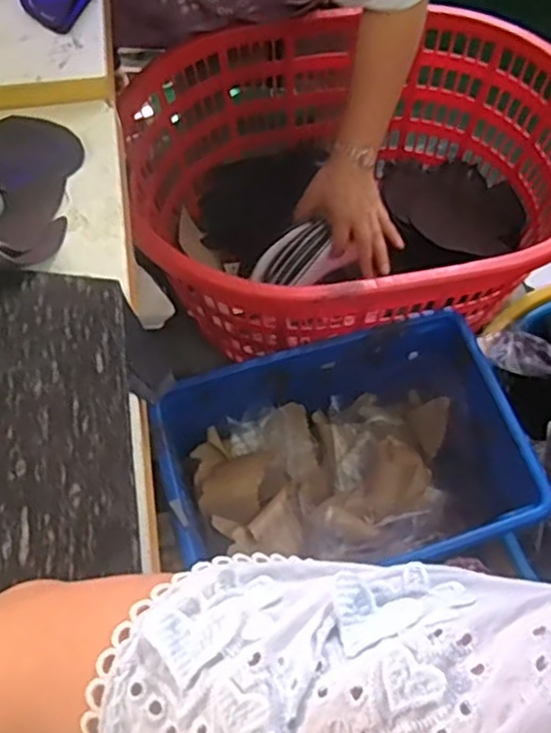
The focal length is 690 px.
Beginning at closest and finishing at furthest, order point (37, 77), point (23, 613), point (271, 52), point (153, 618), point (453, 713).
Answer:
point (453, 713), point (153, 618), point (23, 613), point (37, 77), point (271, 52)

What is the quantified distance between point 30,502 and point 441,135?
91.3cm

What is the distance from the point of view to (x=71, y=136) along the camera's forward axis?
22.19 inches

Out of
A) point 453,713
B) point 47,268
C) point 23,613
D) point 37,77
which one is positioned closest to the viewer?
point 453,713

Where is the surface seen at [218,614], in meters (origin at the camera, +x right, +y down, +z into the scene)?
(-0.018, 0.077, 0.221)

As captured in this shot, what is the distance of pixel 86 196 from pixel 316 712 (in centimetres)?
44.8

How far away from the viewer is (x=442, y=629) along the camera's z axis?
7.34 inches

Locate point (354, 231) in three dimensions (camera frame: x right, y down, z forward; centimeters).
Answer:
(10.0, -16.9, 85.2)

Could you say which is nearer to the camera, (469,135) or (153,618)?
(153,618)

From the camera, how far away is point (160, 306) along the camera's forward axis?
2.628ft

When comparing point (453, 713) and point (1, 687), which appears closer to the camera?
point (453, 713)

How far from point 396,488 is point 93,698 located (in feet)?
2.268

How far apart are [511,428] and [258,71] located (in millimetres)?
621

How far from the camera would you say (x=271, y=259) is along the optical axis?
32.85 inches

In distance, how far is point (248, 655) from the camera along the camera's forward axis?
20.3 cm

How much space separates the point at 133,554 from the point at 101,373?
0.121 meters

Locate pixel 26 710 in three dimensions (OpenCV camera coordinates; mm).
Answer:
(-78, 108, 226)

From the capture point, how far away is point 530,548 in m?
0.913

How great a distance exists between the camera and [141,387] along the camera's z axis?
1.555 feet

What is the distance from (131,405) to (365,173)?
50.0 centimetres

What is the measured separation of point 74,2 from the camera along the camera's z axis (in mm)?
589

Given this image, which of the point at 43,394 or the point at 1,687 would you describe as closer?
the point at 1,687

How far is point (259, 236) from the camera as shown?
3.765 ft
